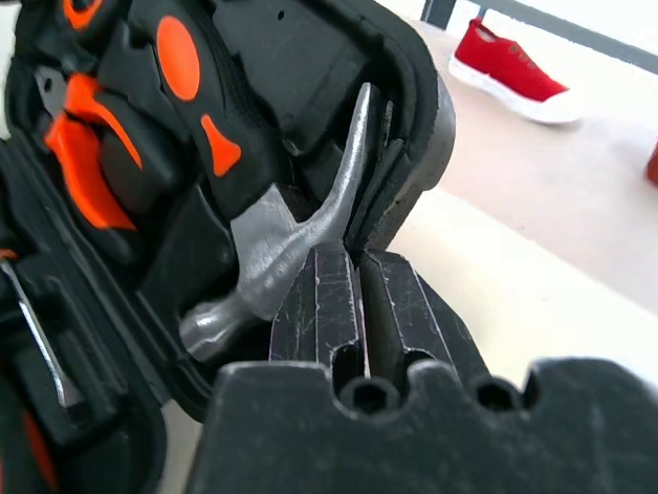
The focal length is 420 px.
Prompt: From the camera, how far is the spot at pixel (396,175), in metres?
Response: 0.101

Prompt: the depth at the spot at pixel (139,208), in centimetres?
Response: 17.1

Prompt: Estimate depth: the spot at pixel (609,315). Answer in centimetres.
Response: 26.6

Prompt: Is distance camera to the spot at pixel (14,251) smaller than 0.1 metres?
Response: No

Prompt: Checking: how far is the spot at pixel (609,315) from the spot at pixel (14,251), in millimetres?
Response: 339

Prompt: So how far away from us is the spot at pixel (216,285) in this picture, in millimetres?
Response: 133

